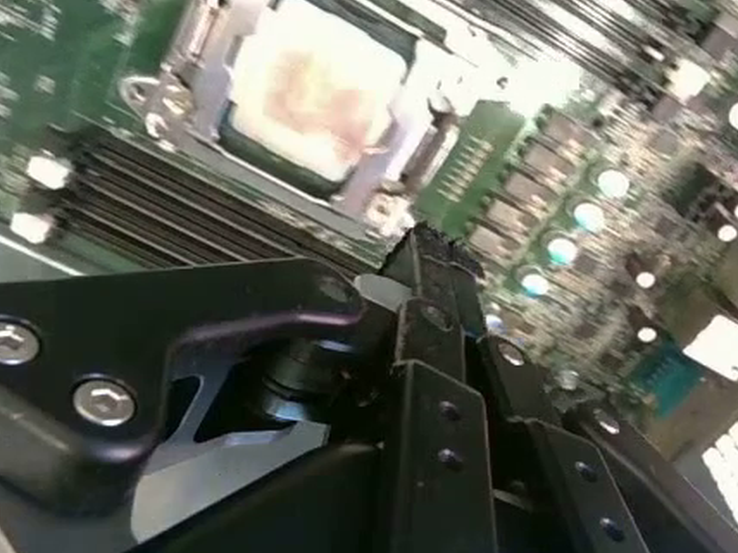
Is point column 376, row 314 or is the silver cpu cover at column 428, row 71 the farther one from the camera?
The silver cpu cover at column 428, row 71, it's more distant.
In this image, which is closer: point column 112, row 426 or point column 507, row 312?
point column 112, row 426
How far off is point column 112, row 426 from the silver cpu cover at column 428, row 71?
Looks like 0.156 metres.
Report the depth value at point column 276, row 14.
It's roughly 0.191 metres from the lens.
Say the depth of point column 23, row 464.
Its depth is about 0.066 metres.
Give the 3D distance separating point column 462, row 52 and point column 23, row 464.
They're about 0.169 metres apart.
